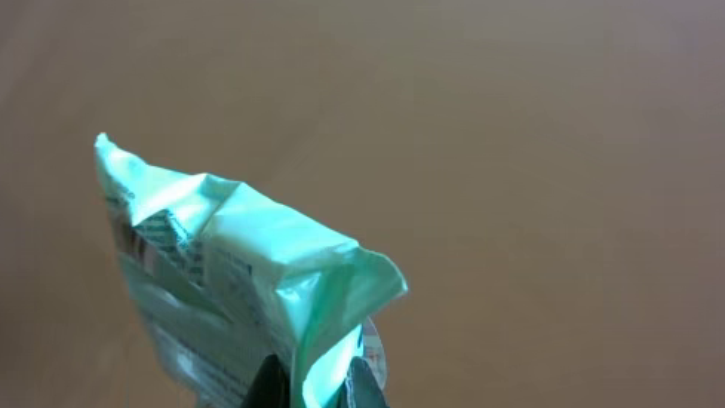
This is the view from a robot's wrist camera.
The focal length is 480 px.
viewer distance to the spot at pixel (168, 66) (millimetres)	240
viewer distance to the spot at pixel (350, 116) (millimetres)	281
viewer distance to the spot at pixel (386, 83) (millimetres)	279
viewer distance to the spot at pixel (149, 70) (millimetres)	239
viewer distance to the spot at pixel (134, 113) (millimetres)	246
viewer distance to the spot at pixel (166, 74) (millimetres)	243
